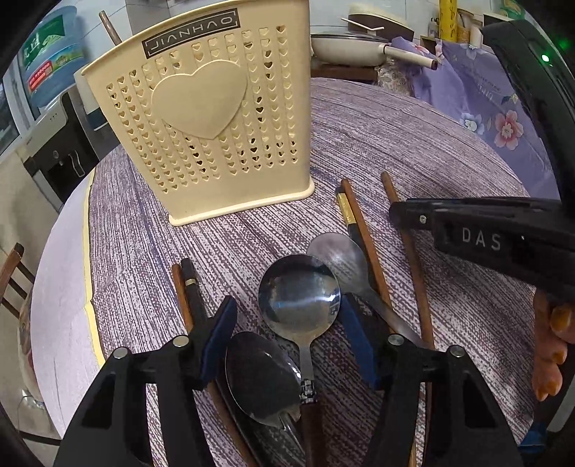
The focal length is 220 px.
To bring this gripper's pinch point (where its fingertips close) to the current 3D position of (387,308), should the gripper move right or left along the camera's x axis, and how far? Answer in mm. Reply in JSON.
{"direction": "right", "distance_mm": 57}

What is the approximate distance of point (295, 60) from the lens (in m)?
0.090

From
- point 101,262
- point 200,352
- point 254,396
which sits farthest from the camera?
point 101,262

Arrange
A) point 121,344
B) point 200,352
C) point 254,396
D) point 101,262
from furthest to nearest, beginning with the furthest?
point 101,262
point 121,344
point 254,396
point 200,352

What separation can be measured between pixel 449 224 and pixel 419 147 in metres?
0.208

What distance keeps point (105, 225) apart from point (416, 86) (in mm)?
863

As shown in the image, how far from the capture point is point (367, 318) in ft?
0.288

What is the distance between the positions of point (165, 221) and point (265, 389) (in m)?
0.164

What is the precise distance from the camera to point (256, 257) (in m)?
0.150

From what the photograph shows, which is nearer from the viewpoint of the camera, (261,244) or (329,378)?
(329,378)

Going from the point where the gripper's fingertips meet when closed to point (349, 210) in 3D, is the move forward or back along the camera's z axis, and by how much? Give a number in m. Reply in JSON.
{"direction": "forward", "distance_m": 0.028}

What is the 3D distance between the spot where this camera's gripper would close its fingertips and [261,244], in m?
0.045

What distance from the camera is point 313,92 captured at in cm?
35.5

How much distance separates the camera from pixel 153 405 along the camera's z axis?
0.295 feet

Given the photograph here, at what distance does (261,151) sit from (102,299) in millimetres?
182

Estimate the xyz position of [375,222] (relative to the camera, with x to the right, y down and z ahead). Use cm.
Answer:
(6.6, -1.4, 15.8)

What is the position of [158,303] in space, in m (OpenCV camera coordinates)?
(-0.093, 0.045, 0.134)

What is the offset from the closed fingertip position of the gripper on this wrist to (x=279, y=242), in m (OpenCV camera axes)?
(-0.006, -0.034, 0.024)

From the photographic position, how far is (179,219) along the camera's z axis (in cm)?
17.4

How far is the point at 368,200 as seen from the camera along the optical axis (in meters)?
0.171

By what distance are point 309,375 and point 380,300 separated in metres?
0.058

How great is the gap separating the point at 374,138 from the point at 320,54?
1.990ft

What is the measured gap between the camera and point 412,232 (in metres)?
0.148

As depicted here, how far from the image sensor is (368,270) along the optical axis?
13.0 cm

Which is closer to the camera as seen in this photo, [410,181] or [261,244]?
[261,244]

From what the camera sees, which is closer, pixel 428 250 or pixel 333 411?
pixel 333 411

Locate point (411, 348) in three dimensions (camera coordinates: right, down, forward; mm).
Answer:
(45, 39, 64)
